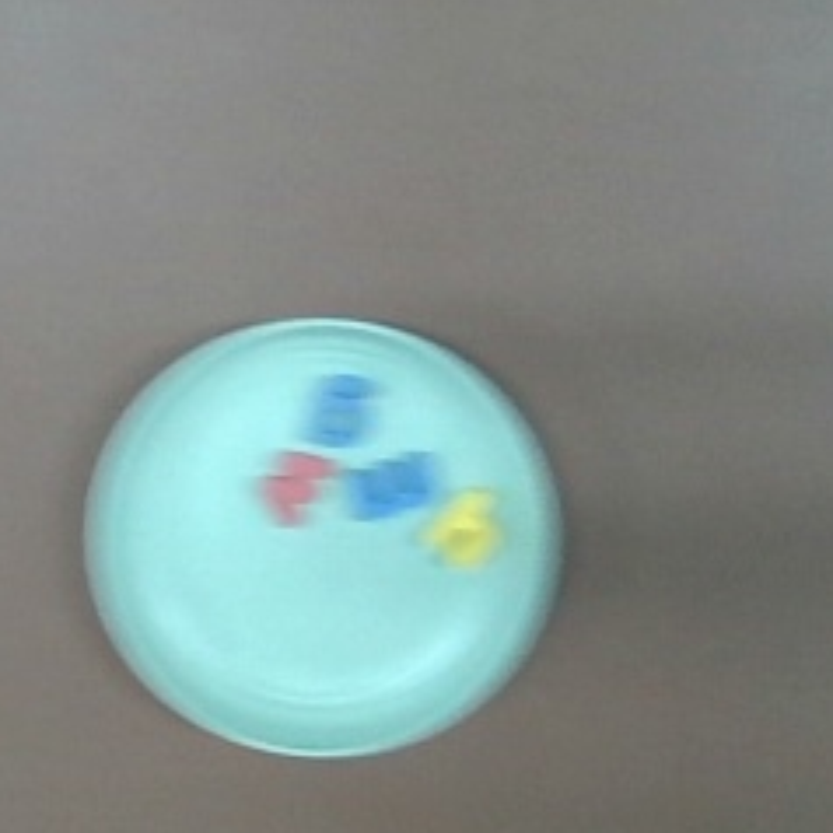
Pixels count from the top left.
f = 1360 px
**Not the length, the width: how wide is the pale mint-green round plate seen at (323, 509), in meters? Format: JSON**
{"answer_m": 0.209}

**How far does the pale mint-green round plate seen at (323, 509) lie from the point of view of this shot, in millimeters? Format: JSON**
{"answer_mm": 618}

